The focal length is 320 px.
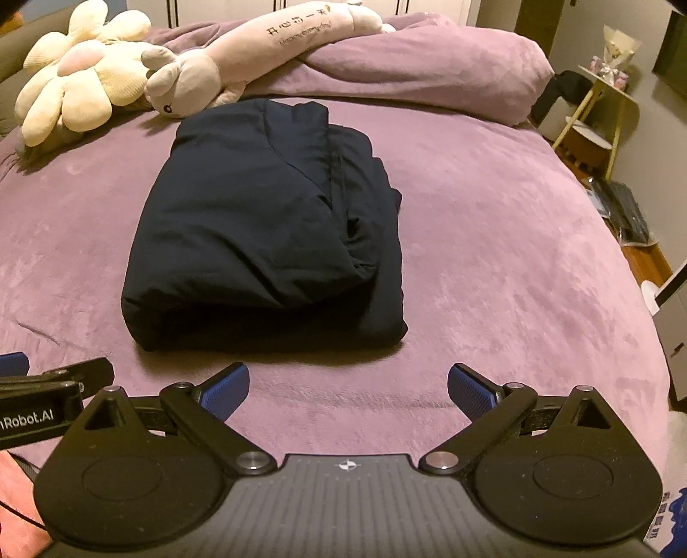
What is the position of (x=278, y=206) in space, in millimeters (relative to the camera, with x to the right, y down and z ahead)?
(-53, -66, 236)

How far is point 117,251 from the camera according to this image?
1.123 feet

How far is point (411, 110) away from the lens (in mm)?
626

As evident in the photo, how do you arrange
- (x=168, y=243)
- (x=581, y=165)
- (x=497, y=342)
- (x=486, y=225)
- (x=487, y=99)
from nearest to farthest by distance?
(x=168, y=243)
(x=497, y=342)
(x=486, y=225)
(x=487, y=99)
(x=581, y=165)

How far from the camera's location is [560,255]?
1.255ft

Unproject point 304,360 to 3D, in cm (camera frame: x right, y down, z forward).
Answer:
(-3.7, 5.8, 26.8)

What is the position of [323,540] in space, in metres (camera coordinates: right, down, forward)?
(-0.004, 0.037, 0.037)

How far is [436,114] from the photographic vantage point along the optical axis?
24.48 inches

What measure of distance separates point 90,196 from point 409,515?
0.635 meters

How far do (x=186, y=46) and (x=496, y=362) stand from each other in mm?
1098

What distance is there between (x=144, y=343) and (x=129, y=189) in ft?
1.119

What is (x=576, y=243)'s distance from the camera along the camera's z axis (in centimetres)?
40.3

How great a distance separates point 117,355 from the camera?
25.4cm

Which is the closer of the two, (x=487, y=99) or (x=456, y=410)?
(x=456, y=410)

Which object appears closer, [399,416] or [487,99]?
[399,416]

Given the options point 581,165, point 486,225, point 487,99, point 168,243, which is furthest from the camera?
point 581,165

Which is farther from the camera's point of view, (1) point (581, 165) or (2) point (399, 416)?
(1) point (581, 165)

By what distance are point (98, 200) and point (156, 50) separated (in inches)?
14.53

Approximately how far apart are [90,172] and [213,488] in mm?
715

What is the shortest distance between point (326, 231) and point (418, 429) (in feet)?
0.568

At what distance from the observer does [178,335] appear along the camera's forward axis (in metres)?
0.250

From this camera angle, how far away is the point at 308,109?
30.8 centimetres

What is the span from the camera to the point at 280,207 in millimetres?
235
